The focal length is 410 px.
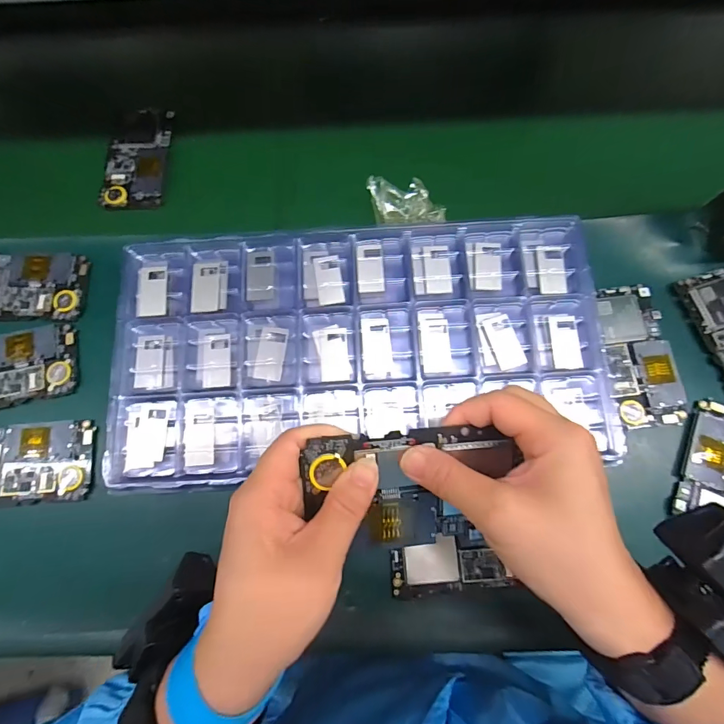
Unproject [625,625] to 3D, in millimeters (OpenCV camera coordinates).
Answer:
(110, 110, 169)

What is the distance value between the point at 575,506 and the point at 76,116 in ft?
3.61

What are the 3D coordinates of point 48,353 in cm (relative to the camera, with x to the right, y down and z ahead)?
(-28.2, -0.8, 36.5)

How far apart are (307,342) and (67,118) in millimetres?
880

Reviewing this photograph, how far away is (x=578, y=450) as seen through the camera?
0.597 feet

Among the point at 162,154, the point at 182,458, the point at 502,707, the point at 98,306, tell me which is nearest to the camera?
the point at 502,707

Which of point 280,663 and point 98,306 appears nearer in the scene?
point 280,663

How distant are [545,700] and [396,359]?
0.924 feet

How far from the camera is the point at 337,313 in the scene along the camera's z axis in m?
0.34

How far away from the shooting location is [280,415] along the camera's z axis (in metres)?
0.32

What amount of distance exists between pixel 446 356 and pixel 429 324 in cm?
3.0

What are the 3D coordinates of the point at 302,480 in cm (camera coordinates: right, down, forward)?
(-3.2, 6.3, 21.5)

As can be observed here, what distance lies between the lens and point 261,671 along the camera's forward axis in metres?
0.18

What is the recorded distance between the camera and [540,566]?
177 mm

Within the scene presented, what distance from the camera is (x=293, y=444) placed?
0.690 ft

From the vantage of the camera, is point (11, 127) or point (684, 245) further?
point (11, 127)

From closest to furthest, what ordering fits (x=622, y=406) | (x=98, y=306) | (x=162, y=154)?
(x=622, y=406)
(x=98, y=306)
(x=162, y=154)

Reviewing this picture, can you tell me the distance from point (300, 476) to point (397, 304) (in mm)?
174

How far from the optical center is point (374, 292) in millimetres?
340

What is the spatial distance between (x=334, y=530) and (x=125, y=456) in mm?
208

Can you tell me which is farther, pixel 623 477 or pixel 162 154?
pixel 162 154

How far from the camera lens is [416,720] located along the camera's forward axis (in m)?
0.22

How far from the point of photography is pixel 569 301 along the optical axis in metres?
0.34
